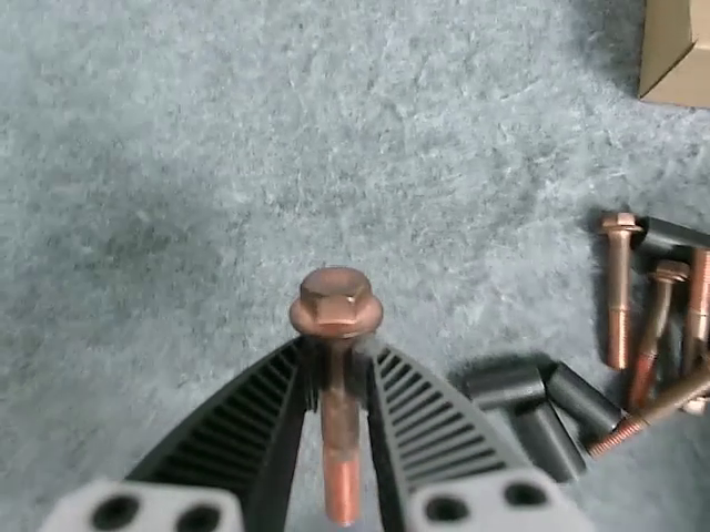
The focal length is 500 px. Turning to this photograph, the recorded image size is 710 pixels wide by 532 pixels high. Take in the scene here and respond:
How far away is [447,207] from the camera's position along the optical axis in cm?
26.0

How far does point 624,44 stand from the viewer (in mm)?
262

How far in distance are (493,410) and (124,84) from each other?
270 millimetres

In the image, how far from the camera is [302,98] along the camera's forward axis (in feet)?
0.911

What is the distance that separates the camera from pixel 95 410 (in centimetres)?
26.6

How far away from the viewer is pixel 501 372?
0.238 m

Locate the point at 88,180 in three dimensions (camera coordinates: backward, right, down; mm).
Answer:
(-285, -152, -48)

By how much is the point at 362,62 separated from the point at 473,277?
13.3cm

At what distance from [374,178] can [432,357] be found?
98mm

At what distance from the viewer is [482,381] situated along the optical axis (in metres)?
0.237

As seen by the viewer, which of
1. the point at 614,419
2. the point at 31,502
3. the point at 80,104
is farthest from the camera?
the point at 80,104

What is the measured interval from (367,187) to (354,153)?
2.1cm

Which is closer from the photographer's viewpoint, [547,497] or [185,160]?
[547,497]

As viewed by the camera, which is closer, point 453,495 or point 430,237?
point 453,495

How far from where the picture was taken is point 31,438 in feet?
0.881

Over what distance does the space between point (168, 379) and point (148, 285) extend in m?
0.052

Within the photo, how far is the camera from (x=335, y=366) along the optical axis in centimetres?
12.0

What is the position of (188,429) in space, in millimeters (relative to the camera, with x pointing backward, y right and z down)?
(-93, -31, 31)

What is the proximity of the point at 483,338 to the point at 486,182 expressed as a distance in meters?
0.080

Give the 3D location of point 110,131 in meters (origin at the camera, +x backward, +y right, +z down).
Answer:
(-0.288, -0.140, -0.076)

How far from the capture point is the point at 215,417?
97 mm

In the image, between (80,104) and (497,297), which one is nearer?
(497,297)

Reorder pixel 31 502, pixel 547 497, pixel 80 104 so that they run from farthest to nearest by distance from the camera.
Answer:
1. pixel 80 104
2. pixel 31 502
3. pixel 547 497
